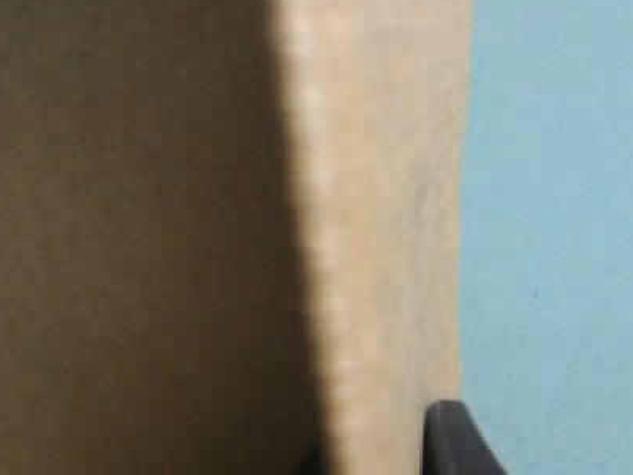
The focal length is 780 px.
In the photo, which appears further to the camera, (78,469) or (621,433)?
(621,433)

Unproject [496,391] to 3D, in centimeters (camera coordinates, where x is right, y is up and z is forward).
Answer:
(8.5, -7.3, 36.3)

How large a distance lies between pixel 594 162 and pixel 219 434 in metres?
0.298

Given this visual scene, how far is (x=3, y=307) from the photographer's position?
6.34 inches

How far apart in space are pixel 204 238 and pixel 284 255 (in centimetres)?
1.6

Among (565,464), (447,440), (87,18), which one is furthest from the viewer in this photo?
(565,464)

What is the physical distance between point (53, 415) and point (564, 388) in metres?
0.267

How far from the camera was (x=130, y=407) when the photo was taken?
0.537 ft

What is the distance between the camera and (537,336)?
372 mm

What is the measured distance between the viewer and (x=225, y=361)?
6.32 inches

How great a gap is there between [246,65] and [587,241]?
0.284 meters

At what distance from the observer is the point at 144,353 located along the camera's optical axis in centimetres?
16.1

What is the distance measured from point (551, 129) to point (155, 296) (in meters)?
0.295

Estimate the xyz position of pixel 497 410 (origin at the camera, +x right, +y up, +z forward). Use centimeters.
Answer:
(8.5, -8.1, 36.0)

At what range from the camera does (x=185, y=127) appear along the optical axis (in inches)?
5.95

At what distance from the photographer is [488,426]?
35.8cm

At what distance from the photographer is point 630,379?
14.59 inches

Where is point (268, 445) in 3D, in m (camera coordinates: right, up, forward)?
(-0.010, -0.043, 0.162)

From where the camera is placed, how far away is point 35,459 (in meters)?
0.167

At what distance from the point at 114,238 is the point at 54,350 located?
26 mm

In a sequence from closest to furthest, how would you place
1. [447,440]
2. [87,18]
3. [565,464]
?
[447,440], [87,18], [565,464]

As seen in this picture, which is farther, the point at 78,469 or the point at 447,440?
the point at 78,469

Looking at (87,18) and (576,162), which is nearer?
(87,18)
